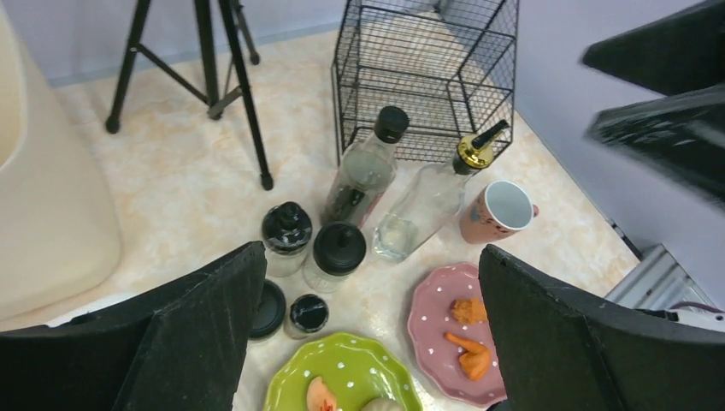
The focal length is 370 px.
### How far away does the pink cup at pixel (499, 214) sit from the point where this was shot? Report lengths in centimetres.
around 57.1 centimeters

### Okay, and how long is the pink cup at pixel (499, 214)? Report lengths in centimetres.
around 11.5 centimeters

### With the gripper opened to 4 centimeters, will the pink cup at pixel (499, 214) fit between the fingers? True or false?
false

